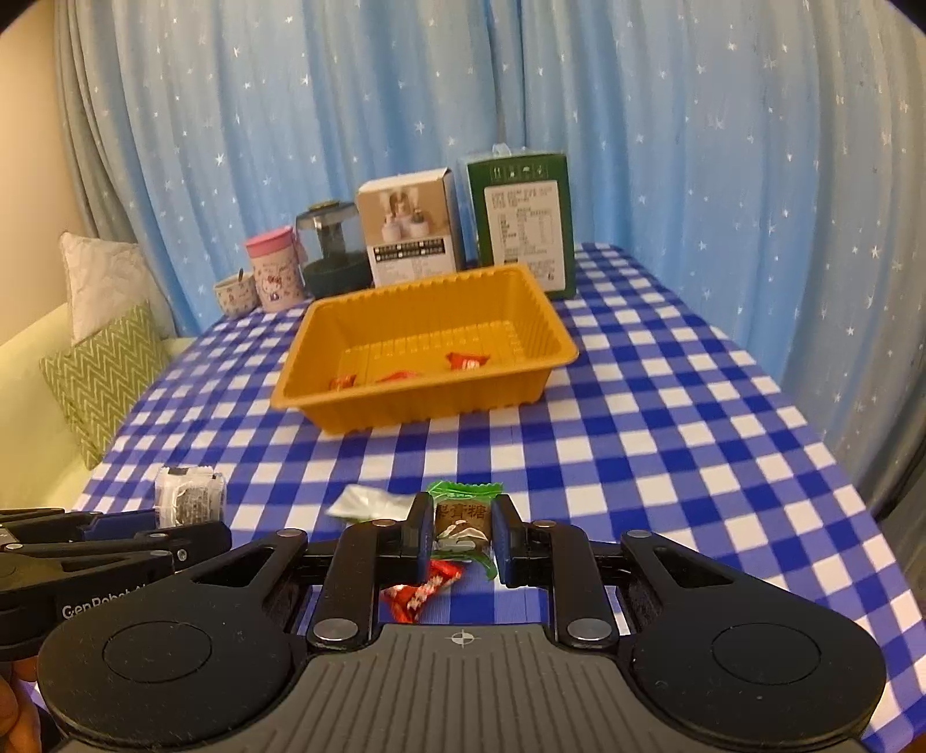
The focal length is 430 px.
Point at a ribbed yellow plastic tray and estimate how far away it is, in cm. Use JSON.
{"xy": [493, 312], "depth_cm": 52.6}
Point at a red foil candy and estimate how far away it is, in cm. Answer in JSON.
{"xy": [406, 599], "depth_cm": 24.6}
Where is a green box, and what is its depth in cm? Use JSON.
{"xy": [519, 194], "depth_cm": 49.5}
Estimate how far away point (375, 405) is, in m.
0.382
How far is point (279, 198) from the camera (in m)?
0.929
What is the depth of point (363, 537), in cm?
8.6
